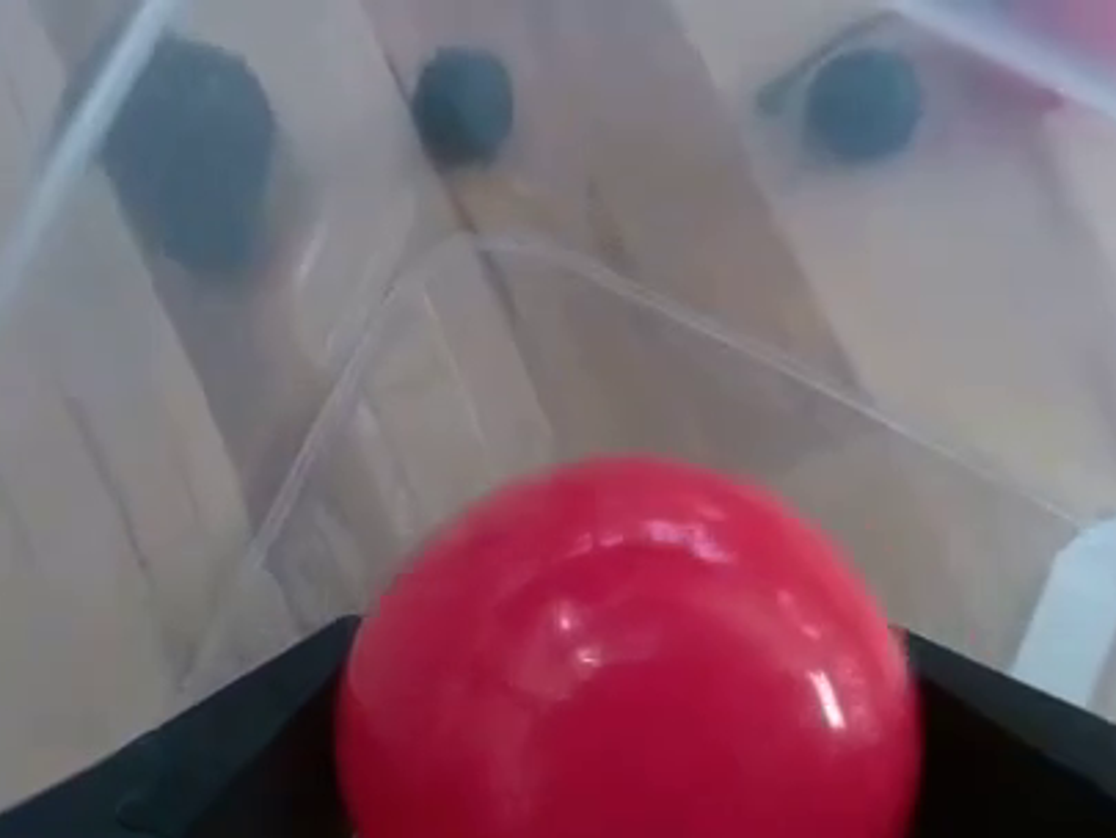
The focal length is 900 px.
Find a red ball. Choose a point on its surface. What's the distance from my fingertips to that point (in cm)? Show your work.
Where the fingertips would meet: at (606, 652), depth ~ 10.9 cm
Red ball: at (632, 740), depth ~ 7.0 cm
Forward = object depth - fingertip depth = 7.0 - 10.9 = -3.9 cm
Right of the fingertips ~ -0.2 cm
Down from the fingertips ~ 0.0 cm
Straight-line distance = sqrt(forward**2 + right**2 + down**2) = sqrt((-3.9)**2 + (-0.2)**2 + 0.0**2) = 3.9 cm
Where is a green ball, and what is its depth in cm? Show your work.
Pixel: (863, 92)
Edges: (806, 104), (921, 104)
Apparent span = 921 - 806 = 115 px
Real span ~ 1.7 cm
Distance = focal length * real span / apparent span = 900 * 1.7 / 115 = 13.3 cm
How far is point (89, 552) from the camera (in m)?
0.120
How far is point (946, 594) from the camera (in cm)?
12.5
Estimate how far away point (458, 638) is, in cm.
7.4
